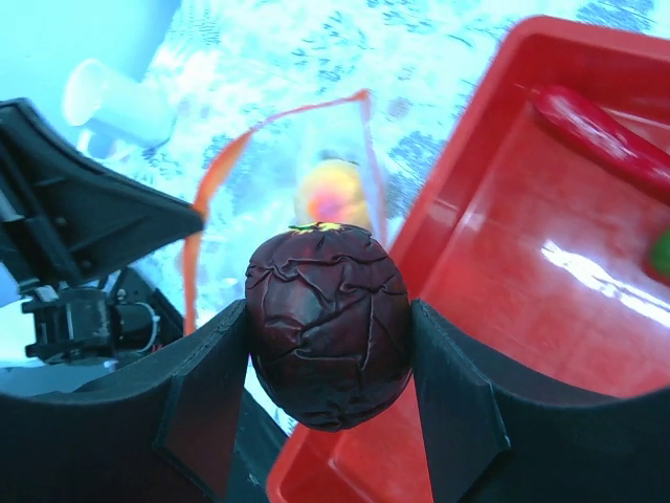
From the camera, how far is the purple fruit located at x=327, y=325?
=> 0.122 m.
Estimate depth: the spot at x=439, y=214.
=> 0.329 m.
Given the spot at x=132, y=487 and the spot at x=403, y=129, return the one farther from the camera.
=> The spot at x=403, y=129.
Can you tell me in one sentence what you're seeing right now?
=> My black gripper fingers are holding a dark, wrinkled, round object above a speckled surface, beside a red tray with a few items in it, with a white mug and another black gripper on the left.
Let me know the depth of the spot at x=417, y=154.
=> 0.401 m.
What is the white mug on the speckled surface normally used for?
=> Holding drinks
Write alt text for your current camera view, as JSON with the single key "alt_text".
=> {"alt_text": "A robot gripper holds a dark purple, wrinkled round object next to a red tray, with a clear orange-rimmed container behind it."}
